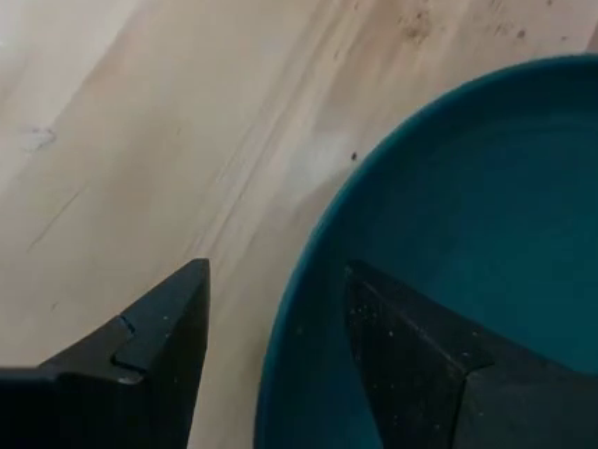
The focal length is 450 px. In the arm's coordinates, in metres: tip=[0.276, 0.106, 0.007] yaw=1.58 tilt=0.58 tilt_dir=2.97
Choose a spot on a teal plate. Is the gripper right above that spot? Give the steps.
Teal plate: pixel (512, 202)
Where the gripper would land: (271, 283)
Error right in the picture ≈ 0.073 m
Error up in the picture ≈ 0.023 m
Picture right, in the arm's axes = (cos(yaw), sin(yaw)) = (cos(1.58), sin(1.58)) = (-0.009, 1.000)
Picture up, in the arm's axes = (-sin(yaw), cos(yaw)) = (-1.000, -0.009)
Move = error right · picture right + error up · picture up = 0.073 · (-0.009, 1.000) + 0.023 · (-1.000, -0.009) = (-0.024, 0.073) m
Goal = tip + move = (0.276, 0.106) + (-0.024, 0.073) = (0.252, 0.179) m
Length of the move = √((-0.024)² + 0.073²) = 0.077 m
Lined up (within 0.02 m)? 0.077 ≥ 0.02, so no
